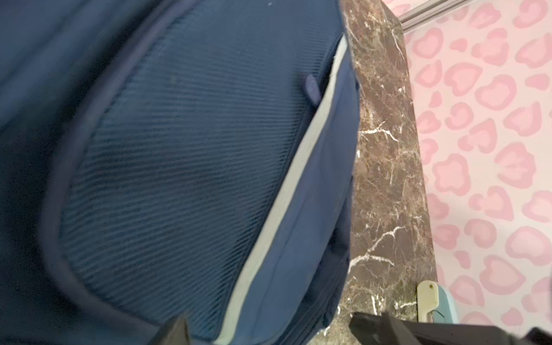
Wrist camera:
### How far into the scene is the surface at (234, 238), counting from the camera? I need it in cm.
14.1 cm

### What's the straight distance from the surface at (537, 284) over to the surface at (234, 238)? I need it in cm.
70.0 cm

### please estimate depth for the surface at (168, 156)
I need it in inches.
4.2 in

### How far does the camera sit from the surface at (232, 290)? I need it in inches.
5.6 in

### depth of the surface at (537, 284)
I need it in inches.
22.2 in

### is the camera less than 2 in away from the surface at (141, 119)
no

